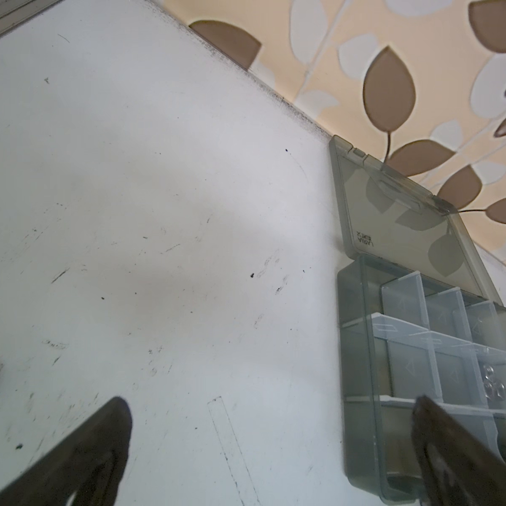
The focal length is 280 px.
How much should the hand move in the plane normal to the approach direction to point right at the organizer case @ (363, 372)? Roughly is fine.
Right 8 cm; down 12 cm.

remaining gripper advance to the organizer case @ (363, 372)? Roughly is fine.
12 cm.

